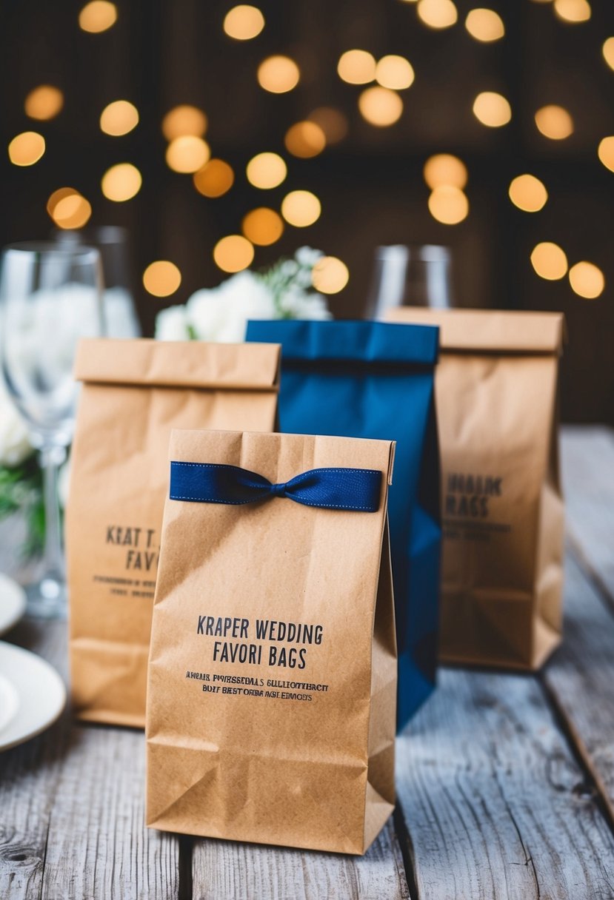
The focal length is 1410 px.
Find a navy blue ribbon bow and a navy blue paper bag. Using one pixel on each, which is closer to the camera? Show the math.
Navy blue ribbon bow: pixel (262, 488), depth ~ 61.3 cm
Navy blue paper bag: pixel (387, 411), depth ~ 70.9 cm
Depths: 61.3 < 70.9
Answer: navy blue ribbon bow
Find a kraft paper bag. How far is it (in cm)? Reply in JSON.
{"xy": [272, 642], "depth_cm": 60.0}
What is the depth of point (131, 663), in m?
0.708
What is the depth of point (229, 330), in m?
0.863
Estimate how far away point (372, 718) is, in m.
0.603
